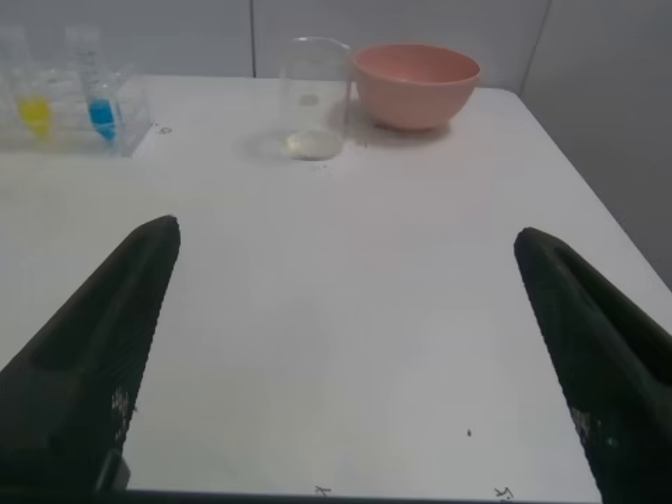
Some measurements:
the spot at pixel column 389, row 189 camera range (mm): 454
spatial distance the spot at pixel column 340, row 238 to the spot at pixel column 389, row 189 (mm): 95
camera range to the spot at pixel column 273, row 231 (mm): 391
measured depth of the spot at pixel column 202, row 234 (mm): 382
3D dist the spot at pixel column 310, row 258 to the spot at pixel column 273, row 231 (mm): 46
depth margin the spot at pixel column 489, row 88 over the spot at pixel column 510, row 427 (mm): 416
the spot at pixel column 310, row 258 depth value (mm): 368
